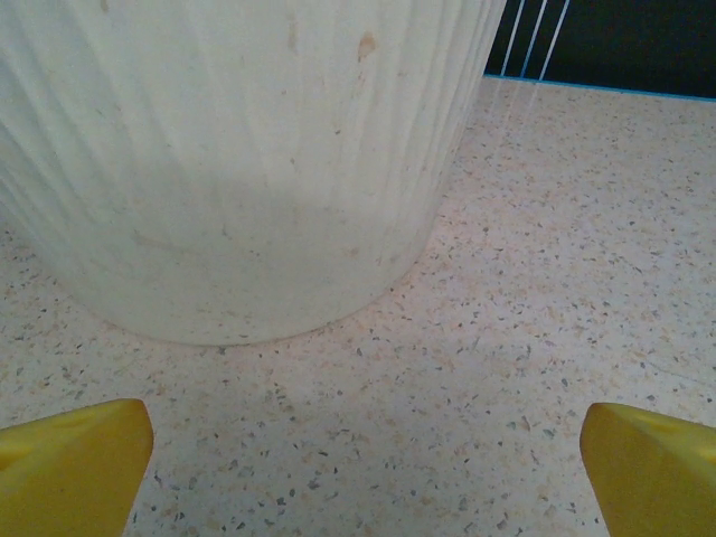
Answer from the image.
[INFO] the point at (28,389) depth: 0.17 m
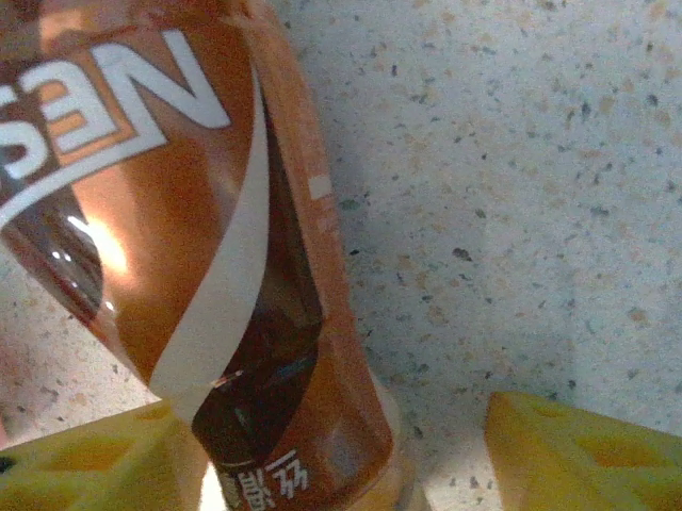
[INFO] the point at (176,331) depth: 0.06 m
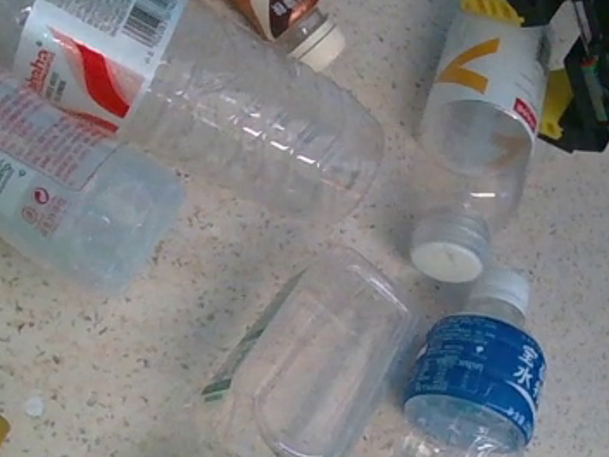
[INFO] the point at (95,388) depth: 0.28 m
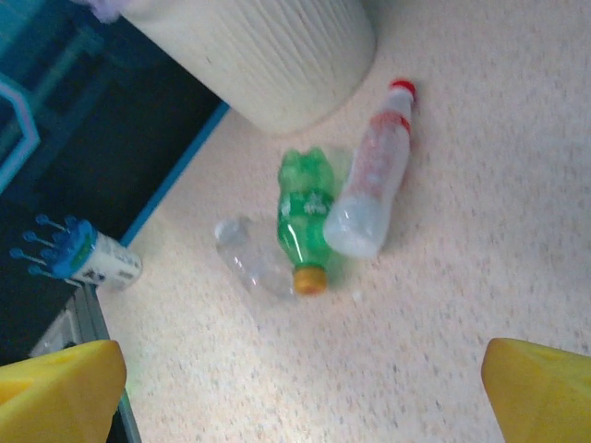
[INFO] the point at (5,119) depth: 0.54 m
